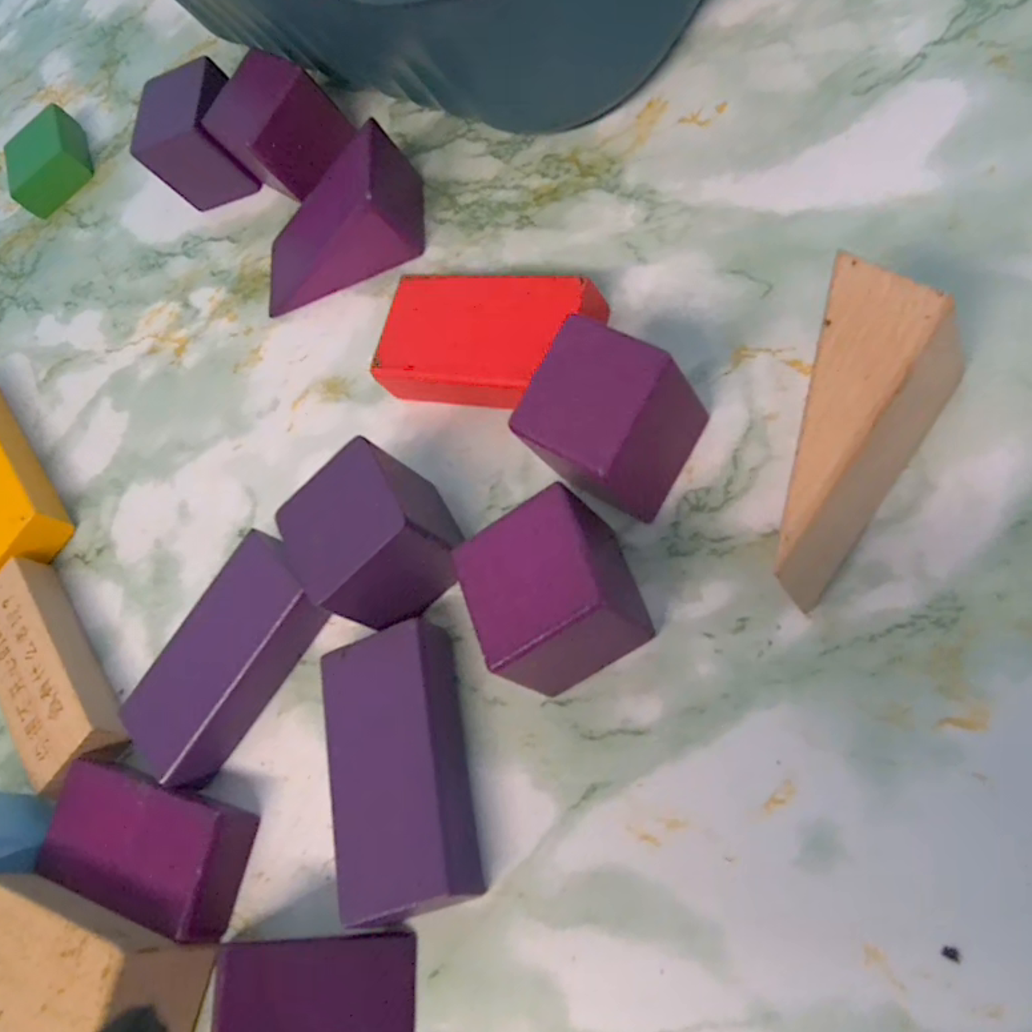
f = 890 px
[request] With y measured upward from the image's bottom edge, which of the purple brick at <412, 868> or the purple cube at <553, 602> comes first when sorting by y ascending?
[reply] The purple brick
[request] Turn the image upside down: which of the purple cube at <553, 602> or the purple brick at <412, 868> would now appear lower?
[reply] The purple cube
